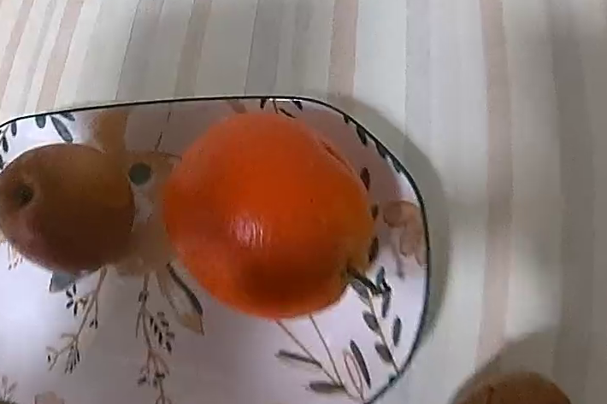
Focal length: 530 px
[request] what's the camera-frame offset from the small orange at pixel (267,212) to the brown fruit at pixel (62,204) (left/right, up/down, forward/back)? [cm] Positive means right and down and forward. Format: JSON
[reply] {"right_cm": -8.6, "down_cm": -0.9, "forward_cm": 3.9}
[request] Is the width of the small orange at pixel (267,212) smaller than 20 cm? Format: JSON
[reply] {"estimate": true}
